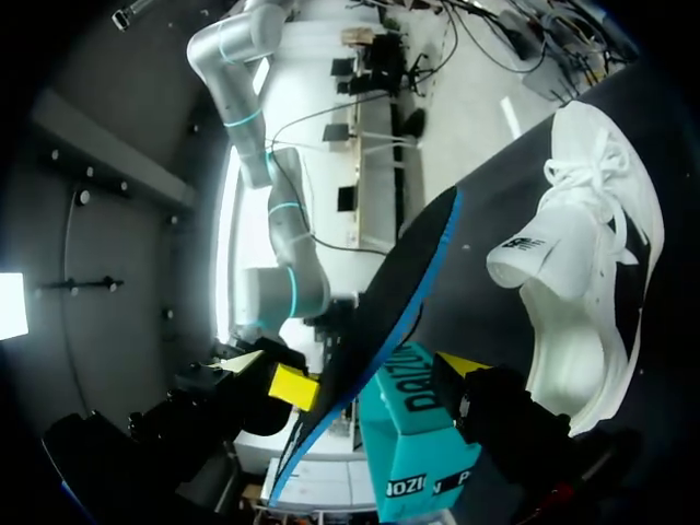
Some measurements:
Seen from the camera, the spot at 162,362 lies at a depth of 81in.
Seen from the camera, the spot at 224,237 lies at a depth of 107in.
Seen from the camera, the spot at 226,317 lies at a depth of 109in.
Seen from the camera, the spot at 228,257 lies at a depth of 112in.
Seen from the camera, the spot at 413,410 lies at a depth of 12in.
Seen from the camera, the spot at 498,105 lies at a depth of 40in.
